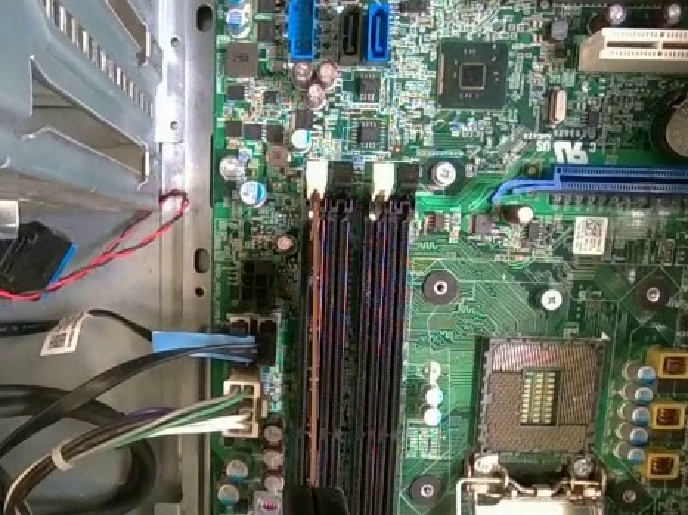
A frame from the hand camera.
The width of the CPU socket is 0.041 meters.
